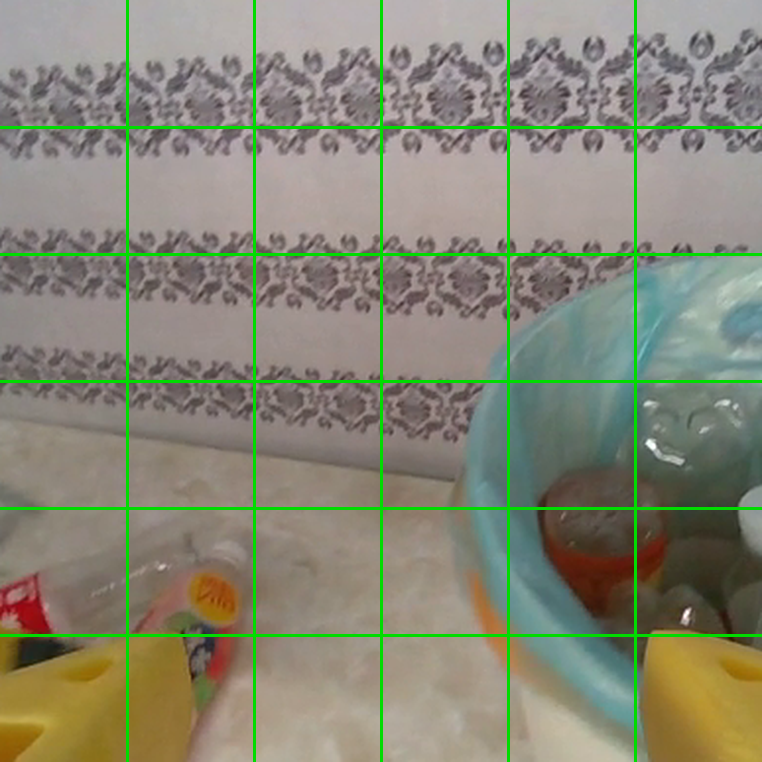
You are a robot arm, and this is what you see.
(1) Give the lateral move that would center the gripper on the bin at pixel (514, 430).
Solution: Right: 4.3cm.
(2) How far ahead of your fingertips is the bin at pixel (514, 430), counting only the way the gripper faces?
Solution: Approx. 21.3cm.
